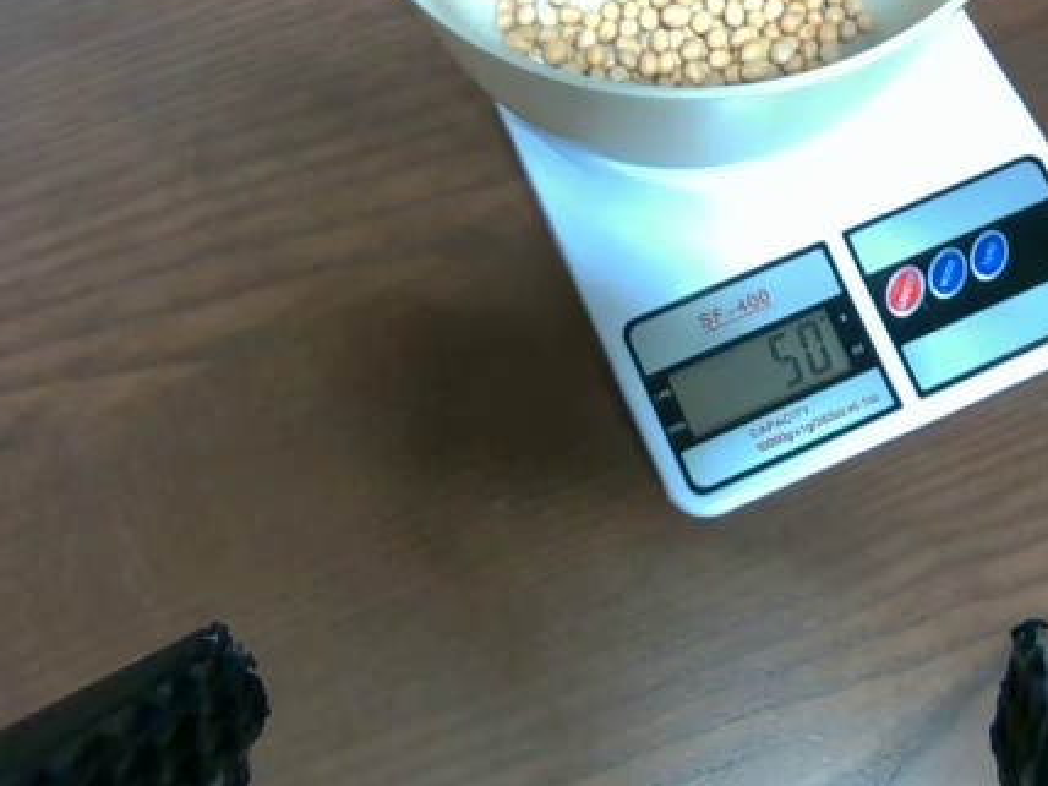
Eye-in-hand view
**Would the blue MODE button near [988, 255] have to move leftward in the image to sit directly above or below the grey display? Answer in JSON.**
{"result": "yes"}

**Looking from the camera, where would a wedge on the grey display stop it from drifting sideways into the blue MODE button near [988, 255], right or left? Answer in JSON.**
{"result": "right"}

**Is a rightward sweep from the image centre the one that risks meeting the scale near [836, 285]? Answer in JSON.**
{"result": "yes"}

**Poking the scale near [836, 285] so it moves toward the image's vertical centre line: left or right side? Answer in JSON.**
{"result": "right"}

